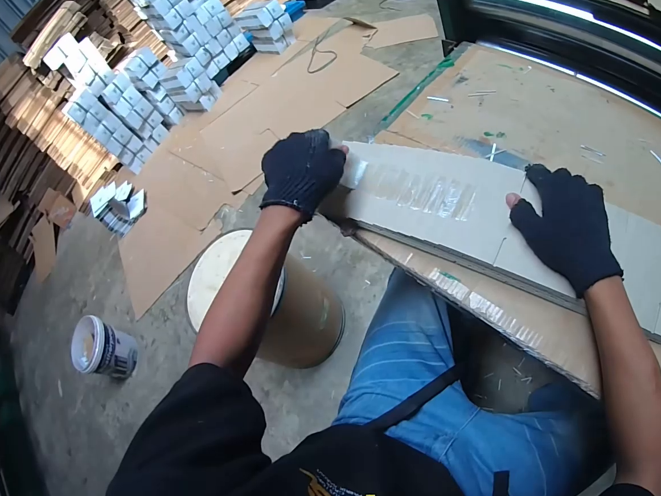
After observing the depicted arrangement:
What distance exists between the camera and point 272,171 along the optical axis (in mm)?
425

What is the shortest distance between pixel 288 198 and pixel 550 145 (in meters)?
0.397

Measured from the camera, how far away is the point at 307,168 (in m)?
0.407

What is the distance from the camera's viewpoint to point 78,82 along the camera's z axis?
69.43 inches

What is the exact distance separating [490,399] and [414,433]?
70.5 cm

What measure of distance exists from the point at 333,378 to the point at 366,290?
361 mm

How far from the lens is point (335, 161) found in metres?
0.448

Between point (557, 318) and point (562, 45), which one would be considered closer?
point (557, 318)

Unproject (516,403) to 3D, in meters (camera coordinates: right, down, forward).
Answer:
(0.601, 0.509, 0.945)

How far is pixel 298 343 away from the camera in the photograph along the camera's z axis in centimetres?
120.8

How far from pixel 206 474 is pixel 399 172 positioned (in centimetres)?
43.0

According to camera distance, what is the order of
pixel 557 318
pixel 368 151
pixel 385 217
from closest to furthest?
pixel 557 318 → pixel 385 217 → pixel 368 151

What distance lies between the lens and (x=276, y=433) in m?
1.222

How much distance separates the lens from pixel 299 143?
42.3 centimetres

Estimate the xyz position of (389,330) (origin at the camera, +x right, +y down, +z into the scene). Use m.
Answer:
(0.108, 0.153, 0.631)

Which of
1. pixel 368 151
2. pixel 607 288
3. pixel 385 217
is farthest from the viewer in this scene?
pixel 368 151

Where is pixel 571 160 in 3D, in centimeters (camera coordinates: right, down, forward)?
(35.2, -13.2, 41.5)

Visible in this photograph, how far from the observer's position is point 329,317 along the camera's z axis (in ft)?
3.932

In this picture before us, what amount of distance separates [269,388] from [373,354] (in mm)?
855

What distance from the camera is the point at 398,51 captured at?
1927mm

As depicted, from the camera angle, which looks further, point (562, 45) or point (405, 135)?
point (562, 45)

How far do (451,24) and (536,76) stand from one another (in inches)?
8.33

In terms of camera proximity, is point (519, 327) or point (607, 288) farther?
point (519, 327)
